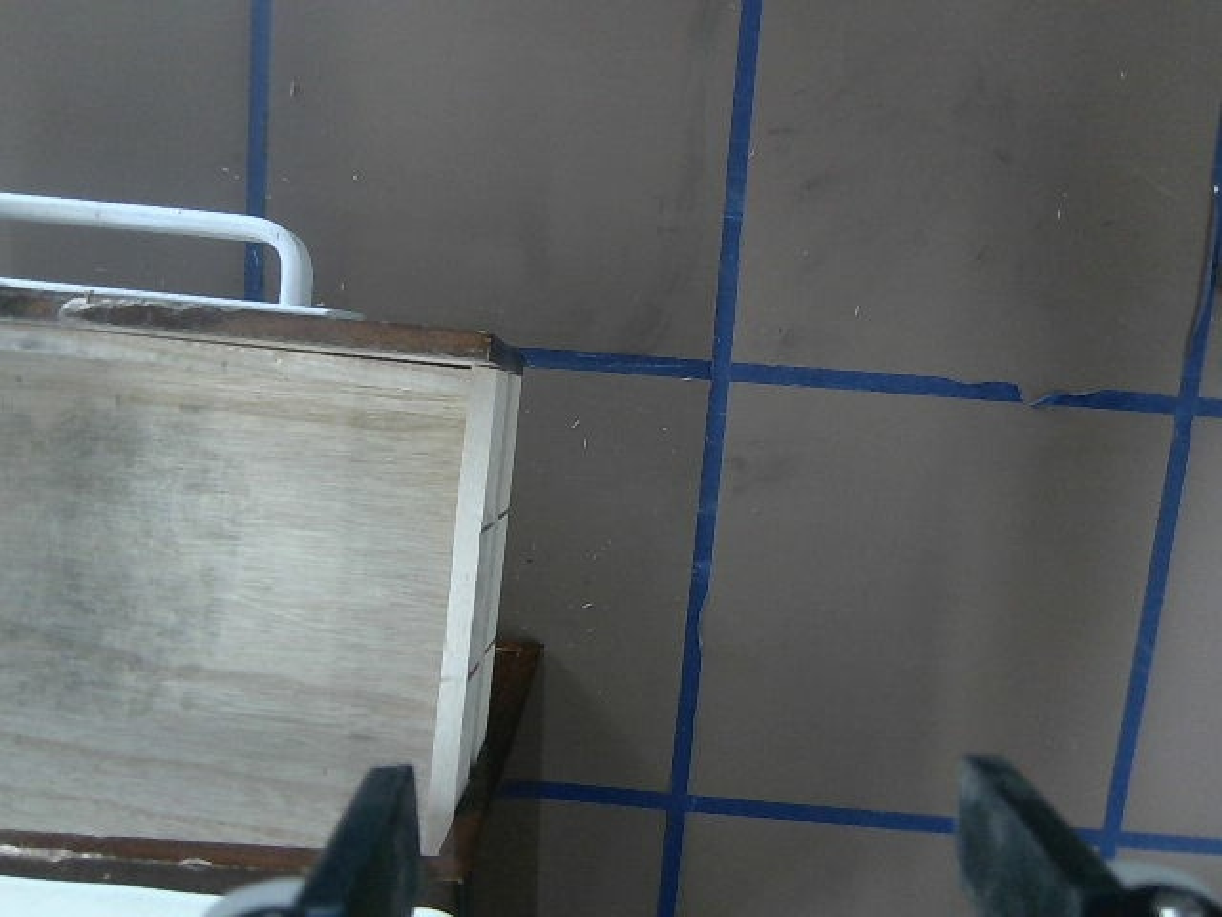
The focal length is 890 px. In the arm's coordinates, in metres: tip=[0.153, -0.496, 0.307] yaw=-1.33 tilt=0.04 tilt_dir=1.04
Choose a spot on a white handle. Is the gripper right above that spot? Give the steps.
White handle: at (31, 209)
Where the gripper would land: (659, 524)
Gap right in the image ≈ -0.231 m
Gap up in the image ≈ 0.141 m
Image right, in the arm's axes = (cos(yaw), sin(yaw)) = (cos(-1.33), sin(-1.33)) = (0.238, -0.971)
Image up, in the arm's axes = (-sin(yaw), cos(yaw)) = (0.971, 0.238)
Move = gap right · image right + gap up · image up = -0.231 · (0.238, -0.971) + 0.141 · (0.971, 0.238) = (0.082, 0.258) m
Goal = tip + move = (0.153, -0.496) + (0.082, 0.258) = (0.235, -0.238) m
Length of the move = √(0.082² + 0.258²) = 0.271 m
Lined up (within 0.02 m)? 0.271 ≥ 0.02, so no
